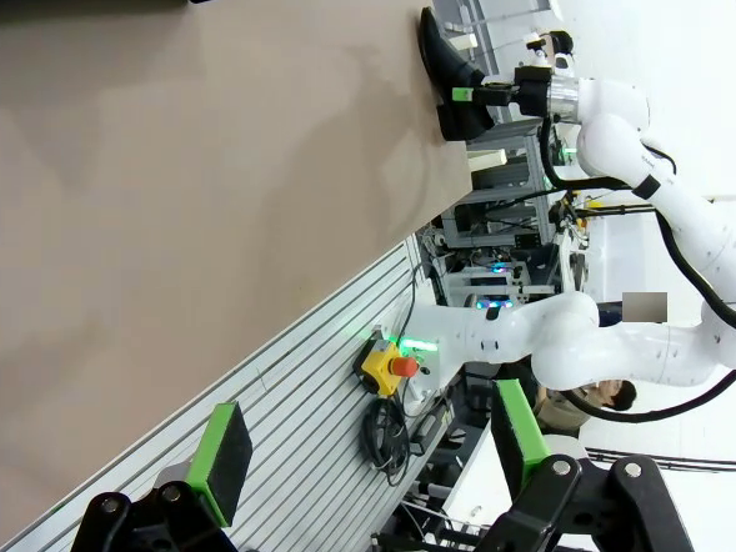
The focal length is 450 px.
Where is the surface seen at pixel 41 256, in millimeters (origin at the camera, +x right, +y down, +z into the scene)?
(-239, -14, 275)

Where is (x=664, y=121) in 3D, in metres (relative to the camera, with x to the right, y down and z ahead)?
(2.478, -1.285, 3.090)

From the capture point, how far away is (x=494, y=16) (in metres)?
3.459

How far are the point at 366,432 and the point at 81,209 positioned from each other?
67.1 cm

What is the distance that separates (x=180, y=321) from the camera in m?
0.382

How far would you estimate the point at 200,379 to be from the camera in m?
0.399

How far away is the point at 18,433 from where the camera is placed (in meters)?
0.248

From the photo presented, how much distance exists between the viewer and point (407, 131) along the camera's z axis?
2.424 feet

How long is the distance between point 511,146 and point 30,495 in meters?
2.559

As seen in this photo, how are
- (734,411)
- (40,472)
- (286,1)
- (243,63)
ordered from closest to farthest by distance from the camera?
(40,472), (243,63), (286,1), (734,411)

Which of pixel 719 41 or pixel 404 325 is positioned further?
pixel 719 41

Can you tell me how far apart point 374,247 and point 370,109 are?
8.14 inches

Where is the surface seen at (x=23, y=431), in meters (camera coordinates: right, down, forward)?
(-0.253, 0.115, 0.252)

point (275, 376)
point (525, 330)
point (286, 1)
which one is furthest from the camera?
point (525, 330)

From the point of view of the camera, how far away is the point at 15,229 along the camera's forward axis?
25.6 cm

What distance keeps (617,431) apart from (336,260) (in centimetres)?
309.0

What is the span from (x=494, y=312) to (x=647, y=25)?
356.6 centimetres

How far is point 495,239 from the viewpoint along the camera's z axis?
2.742 m

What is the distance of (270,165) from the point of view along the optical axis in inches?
18.75

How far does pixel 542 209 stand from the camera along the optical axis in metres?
2.377

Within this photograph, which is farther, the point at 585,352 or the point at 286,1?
the point at 585,352

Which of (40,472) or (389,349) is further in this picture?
(389,349)
